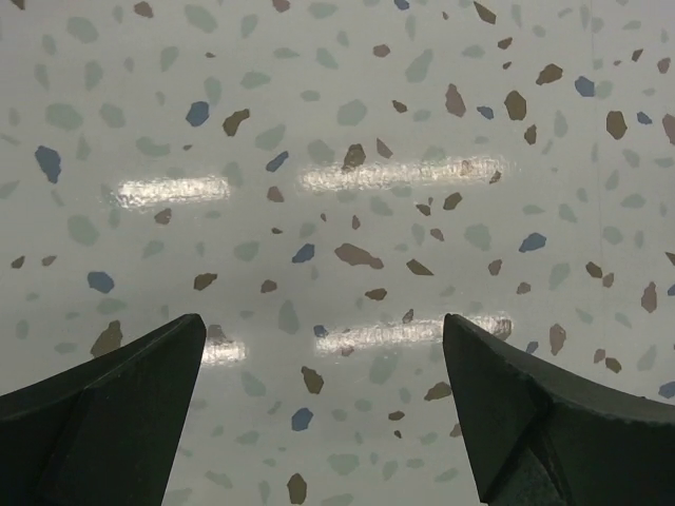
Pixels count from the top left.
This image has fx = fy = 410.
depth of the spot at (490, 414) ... 10 centimeters
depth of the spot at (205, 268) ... 25 centimeters
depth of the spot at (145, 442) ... 10 centimeters
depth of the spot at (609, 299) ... 27 centimeters
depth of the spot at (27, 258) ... 23 centimeters
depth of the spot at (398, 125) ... 25 centimeters
